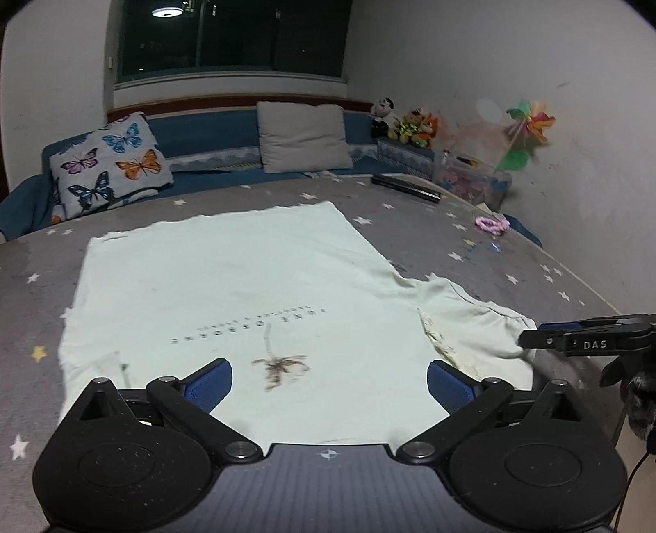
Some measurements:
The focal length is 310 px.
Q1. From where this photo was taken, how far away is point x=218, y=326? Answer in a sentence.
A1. The camera sees point x=218, y=326 at a depth of 0.261 metres.

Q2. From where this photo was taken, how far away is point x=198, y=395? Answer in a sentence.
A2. The camera sees point x=198, y=395 at a depth of 0.105 metres.

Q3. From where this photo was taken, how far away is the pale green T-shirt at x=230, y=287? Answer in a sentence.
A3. The camera sees the pale green T-shirt at x=230, y=287 at a depth of 0.307 metres.

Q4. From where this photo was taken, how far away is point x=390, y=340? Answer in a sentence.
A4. The camera sees point x=390, y=340 at a depth of 0.273 metres.

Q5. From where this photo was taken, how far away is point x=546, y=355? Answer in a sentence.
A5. The camera sees point x=546, y=355 at a depth of 0.276 metres.

